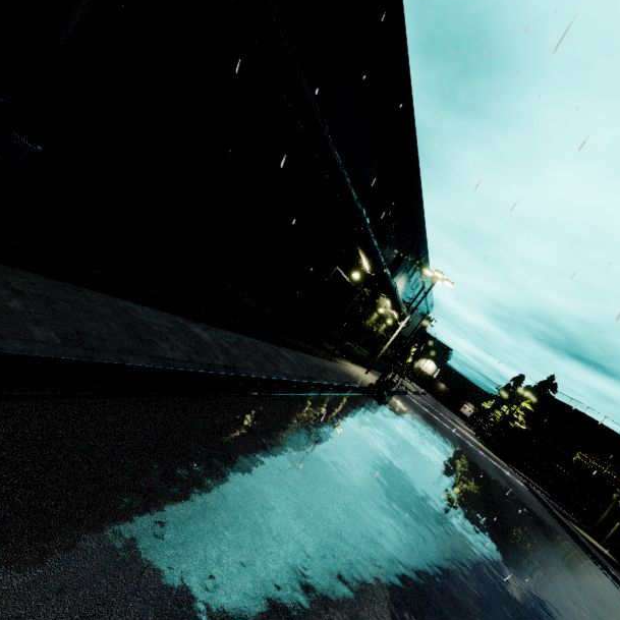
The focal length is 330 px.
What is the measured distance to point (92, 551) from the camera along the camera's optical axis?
2506mm

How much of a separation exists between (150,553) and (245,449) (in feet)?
8.26

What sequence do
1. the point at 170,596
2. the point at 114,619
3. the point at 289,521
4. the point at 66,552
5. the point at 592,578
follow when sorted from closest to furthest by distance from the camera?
the point at 114,619, the point at 66,552, the point at 170,596, the point at 289,521, the point at 592,578

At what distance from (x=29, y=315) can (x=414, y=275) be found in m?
27.7

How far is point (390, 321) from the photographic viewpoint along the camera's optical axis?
30.6 metres

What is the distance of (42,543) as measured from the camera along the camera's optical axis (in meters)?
2.34

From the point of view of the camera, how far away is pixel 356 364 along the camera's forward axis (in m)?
28.7

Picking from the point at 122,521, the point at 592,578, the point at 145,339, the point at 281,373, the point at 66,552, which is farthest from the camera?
the point at 592,578

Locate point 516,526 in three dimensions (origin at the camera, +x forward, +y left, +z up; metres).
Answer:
(13.63, -8.63, -9.10)

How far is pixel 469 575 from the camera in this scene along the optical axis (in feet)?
21.5

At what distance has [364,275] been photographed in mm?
20133

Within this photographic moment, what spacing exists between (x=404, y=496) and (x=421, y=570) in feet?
8.85

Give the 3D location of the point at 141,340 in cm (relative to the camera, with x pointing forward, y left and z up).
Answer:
(565, 297, -55)

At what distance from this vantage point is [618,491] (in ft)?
97.4

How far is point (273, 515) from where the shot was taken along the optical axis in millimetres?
4279

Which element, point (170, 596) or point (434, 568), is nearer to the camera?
point (170, 596)

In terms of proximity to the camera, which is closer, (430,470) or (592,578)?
(430,470)

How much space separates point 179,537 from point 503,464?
4967 cm

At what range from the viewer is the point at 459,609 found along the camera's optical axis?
17.1 feet

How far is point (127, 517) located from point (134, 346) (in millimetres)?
2963

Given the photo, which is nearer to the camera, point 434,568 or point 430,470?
point 434,568

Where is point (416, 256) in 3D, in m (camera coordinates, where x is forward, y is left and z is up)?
(25.82, -8.37, 4.17)

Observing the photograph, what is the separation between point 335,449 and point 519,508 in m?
17.4
